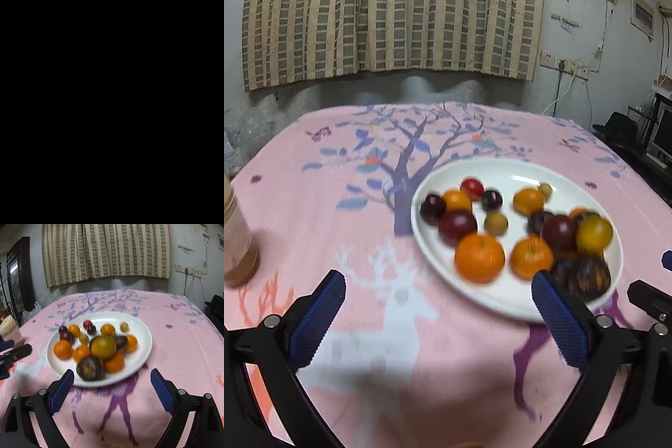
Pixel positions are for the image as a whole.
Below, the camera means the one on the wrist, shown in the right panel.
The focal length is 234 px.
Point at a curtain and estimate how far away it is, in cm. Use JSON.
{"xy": [396, 16], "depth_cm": 68.1}
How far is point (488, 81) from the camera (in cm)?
100.0
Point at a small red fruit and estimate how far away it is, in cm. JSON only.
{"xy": [472, 186], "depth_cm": 29.0}
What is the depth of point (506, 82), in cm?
100.8
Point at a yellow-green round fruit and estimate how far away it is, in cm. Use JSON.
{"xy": [593, 233], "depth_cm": 17.5}
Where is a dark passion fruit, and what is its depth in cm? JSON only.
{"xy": [589, 276], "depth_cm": 15.9}
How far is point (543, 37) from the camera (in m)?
0.86
